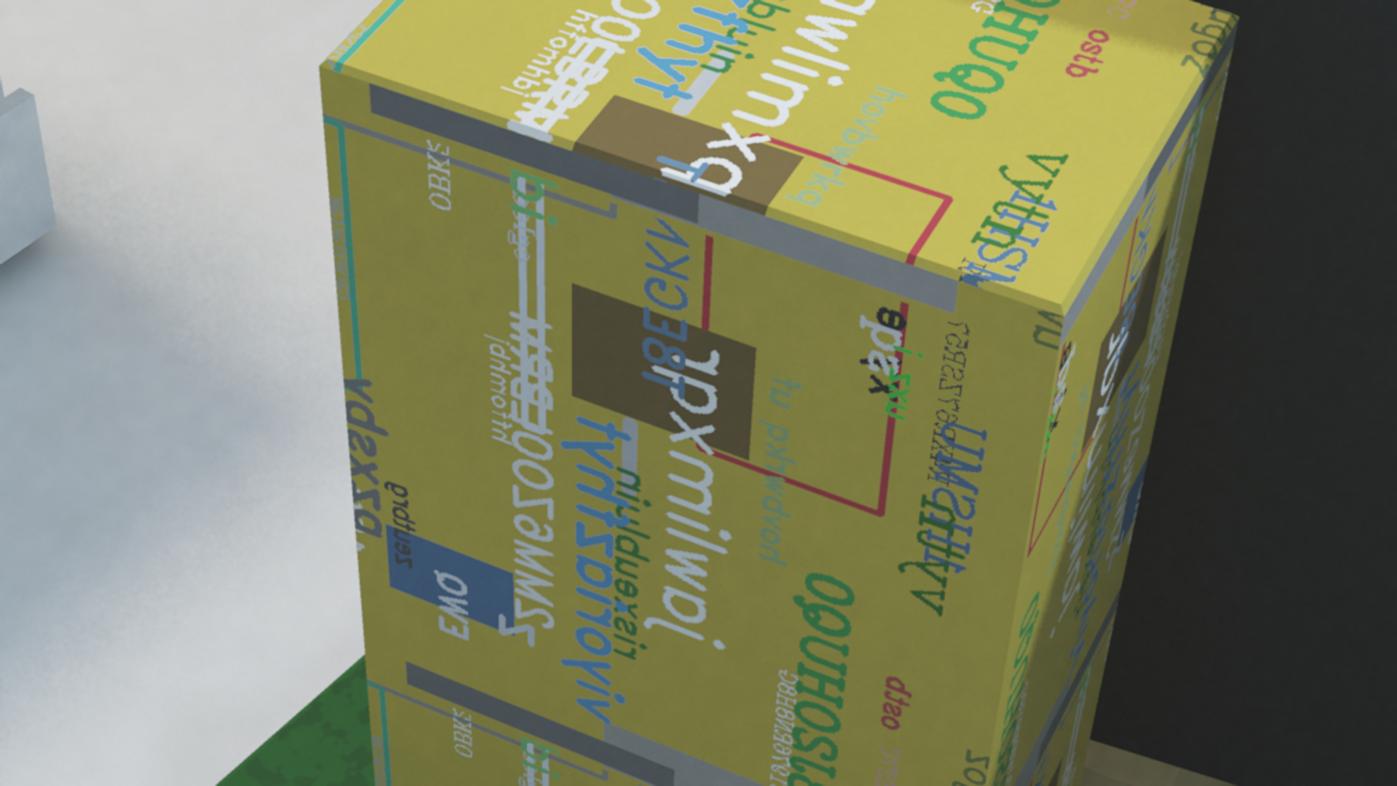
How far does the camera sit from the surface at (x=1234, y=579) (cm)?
42.7 centimeters
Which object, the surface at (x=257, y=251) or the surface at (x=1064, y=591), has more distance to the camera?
the surface at (x=257, y=251)
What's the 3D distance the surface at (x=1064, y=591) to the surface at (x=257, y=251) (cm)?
141.8 centimeters
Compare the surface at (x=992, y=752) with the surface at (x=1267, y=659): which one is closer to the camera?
the surface at (x=992, y=752)
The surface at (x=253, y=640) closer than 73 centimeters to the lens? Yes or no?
no
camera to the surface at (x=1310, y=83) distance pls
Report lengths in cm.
36.3 centimeters
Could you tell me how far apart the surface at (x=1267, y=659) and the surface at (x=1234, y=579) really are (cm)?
1.7 centimeters
